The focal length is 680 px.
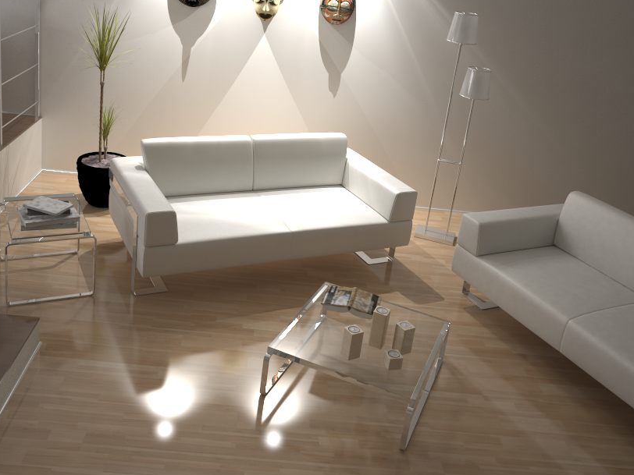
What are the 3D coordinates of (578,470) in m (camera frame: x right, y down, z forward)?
(1.13, 0.99, 3.16)

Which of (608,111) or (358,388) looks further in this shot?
(608,111)

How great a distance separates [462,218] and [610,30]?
225 centimetres

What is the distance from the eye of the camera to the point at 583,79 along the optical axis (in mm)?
5314

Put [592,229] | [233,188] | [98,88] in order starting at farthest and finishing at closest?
[98,88] > [233,188] > [592,229]

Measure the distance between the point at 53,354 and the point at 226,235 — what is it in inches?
43.3

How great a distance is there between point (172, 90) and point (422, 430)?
10.5ft

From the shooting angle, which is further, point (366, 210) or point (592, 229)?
point (366, 210)

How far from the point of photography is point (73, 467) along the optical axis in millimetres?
2769

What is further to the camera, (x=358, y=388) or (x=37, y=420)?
(x=358, y=388)

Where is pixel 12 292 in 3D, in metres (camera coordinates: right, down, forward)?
(-1.68, 0.30, 3.79)

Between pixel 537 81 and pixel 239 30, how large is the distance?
7.73 ft

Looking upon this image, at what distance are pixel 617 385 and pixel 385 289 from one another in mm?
1464

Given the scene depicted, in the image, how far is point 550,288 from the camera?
381 centimetres

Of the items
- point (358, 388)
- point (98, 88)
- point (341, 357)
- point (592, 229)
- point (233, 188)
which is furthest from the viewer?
point (98, 88)

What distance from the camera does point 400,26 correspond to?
199 inches

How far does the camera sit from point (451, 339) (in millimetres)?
3969

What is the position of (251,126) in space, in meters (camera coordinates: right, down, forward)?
(-0.52, -0.88, 5.35)

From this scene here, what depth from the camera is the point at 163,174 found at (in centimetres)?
419

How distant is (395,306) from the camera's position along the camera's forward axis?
12.2 feet

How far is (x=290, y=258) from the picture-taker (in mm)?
4155

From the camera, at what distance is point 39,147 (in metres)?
5.28

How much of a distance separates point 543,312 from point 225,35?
9.81 ft
